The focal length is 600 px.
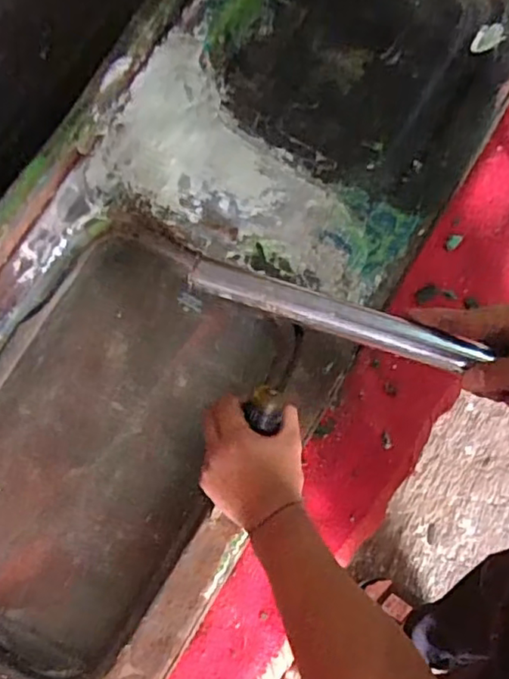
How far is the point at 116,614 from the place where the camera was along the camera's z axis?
530 mm

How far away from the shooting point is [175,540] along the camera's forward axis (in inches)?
22.61

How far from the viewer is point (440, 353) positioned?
0.442m

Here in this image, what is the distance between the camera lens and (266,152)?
0.725 m

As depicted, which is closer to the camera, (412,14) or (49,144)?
(49,144)

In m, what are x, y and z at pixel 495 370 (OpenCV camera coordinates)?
(0.164, 0.028, 0.417)

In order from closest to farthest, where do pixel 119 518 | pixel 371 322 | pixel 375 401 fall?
1. pixel 371 322
2. pixel 119 518
3. pixel 375 401

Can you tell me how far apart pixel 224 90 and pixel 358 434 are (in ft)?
1.313

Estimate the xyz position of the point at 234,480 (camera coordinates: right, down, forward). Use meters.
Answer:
(-0.015, 0.118, 0.469)

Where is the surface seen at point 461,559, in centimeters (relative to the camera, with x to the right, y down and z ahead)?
(45.7, 49.0, 123.0)

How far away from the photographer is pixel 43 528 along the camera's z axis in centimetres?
57.8

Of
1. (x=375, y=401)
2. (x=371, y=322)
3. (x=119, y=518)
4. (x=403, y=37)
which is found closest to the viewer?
(x=371, y=322)

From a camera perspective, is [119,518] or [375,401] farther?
[375,401]

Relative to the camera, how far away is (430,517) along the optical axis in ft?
4.187

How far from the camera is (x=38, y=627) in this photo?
528 millimetres

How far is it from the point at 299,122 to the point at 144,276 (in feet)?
0.778

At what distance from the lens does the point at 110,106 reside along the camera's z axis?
73.0cm

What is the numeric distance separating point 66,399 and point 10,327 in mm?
88

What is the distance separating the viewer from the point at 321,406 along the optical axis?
62.5 centimetres

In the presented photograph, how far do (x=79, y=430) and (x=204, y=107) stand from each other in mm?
374

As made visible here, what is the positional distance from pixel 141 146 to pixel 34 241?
15.1 centimetres

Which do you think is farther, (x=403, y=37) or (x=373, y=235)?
(x=403, y=37)

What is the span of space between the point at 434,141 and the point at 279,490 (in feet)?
1.480
